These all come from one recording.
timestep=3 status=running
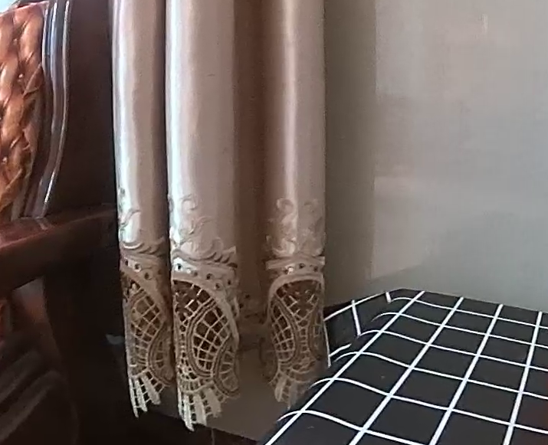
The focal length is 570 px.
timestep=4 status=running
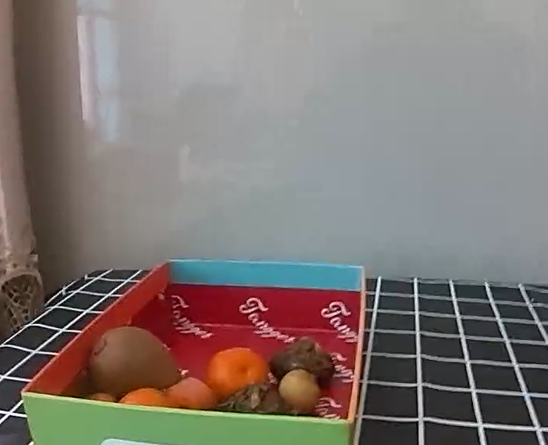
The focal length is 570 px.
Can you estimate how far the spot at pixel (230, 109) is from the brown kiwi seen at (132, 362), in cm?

approximately 39 centimeters

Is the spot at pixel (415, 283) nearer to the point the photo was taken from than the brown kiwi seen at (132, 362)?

nope

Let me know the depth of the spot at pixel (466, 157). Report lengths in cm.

approximately 61 centimeters

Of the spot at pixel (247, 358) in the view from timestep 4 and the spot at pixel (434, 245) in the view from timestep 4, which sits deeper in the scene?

the spot at pixel (434, 245) in the view from timestep 4

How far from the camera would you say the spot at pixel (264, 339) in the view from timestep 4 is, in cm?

approximately 45 centimeters

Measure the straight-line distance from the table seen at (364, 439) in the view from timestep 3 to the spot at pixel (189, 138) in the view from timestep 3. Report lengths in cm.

approximately 32 centimeters

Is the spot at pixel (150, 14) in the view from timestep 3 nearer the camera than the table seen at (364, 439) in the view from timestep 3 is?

nope

